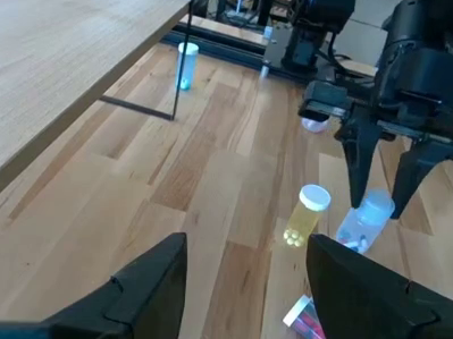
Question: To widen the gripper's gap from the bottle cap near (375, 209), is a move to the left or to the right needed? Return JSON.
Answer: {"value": "left"}

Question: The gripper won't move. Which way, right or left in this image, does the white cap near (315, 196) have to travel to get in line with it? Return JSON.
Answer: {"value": "left"}

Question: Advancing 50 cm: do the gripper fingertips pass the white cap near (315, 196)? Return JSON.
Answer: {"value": true}

